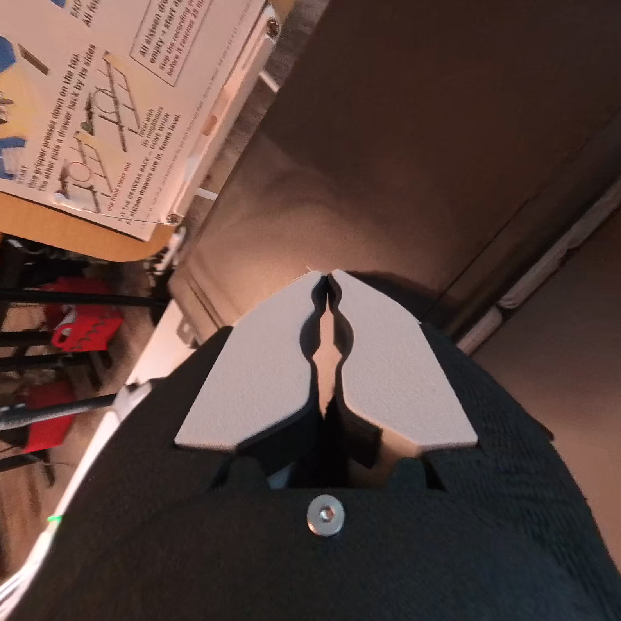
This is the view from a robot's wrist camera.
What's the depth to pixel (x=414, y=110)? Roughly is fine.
5 inches
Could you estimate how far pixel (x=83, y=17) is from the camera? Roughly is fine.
9 inches
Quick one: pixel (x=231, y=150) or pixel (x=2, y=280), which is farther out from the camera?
pixel (x=2, y=280)
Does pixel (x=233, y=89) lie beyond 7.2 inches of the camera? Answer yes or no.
yes
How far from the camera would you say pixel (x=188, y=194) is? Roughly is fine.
12 inches
